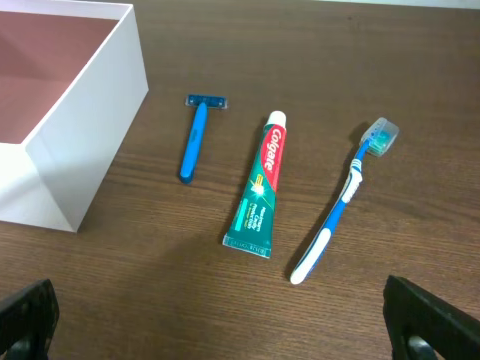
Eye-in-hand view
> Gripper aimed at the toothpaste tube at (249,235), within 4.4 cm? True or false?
False.
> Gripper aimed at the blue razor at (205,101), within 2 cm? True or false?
True.
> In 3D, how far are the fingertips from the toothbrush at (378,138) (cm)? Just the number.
26.0
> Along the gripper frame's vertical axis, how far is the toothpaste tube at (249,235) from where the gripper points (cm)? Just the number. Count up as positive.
-6.4
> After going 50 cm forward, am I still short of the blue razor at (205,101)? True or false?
False.
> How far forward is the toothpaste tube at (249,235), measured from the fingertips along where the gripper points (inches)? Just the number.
4.9
